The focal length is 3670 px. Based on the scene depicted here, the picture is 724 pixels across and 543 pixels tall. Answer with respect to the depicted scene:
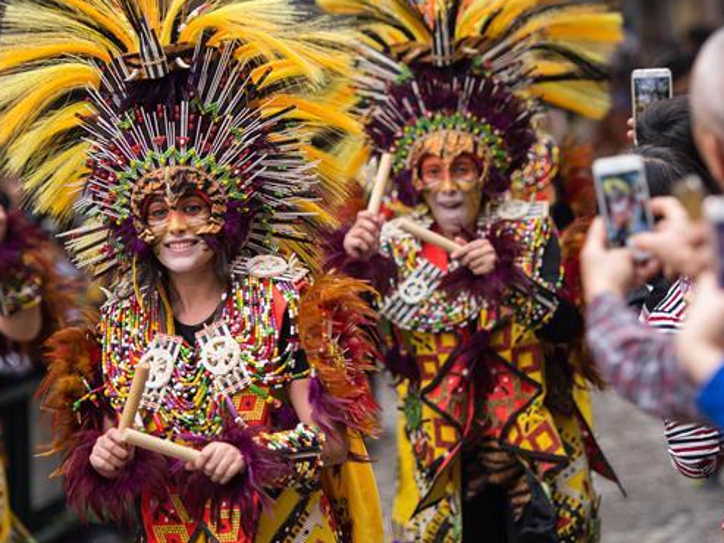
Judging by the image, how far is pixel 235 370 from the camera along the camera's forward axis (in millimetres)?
9176

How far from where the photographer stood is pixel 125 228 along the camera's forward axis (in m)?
9.40

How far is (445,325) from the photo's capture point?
37.6 ft

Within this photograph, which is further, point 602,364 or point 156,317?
point 156,317

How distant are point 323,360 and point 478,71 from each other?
246 centimetres

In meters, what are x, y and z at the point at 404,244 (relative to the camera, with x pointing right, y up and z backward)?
(0.13, 0.09, -11.64)

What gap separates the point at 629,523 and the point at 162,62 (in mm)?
8633

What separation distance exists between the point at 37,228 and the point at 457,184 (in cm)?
187

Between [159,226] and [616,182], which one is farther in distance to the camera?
[159,226]

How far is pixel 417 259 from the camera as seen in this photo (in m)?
11.6

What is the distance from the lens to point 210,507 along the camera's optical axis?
914cm

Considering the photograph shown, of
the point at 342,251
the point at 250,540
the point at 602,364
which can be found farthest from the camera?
the point at 342,251

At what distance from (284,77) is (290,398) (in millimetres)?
921

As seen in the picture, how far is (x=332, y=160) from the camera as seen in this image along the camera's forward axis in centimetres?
1015

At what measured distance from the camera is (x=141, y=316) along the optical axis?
945 cm

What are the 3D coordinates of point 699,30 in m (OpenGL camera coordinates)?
(1.67, 1.19, -18.12)

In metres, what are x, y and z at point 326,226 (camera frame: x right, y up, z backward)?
(-0.10, 0.12, -9.95)

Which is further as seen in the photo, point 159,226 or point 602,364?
point 159,226

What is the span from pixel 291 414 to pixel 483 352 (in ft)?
7.39

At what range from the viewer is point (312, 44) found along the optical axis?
9.86 metres

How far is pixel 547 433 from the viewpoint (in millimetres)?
11352

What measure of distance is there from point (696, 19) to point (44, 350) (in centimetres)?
4949

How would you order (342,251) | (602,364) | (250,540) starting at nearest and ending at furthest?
(602,364) < (250,540) < (342,251)
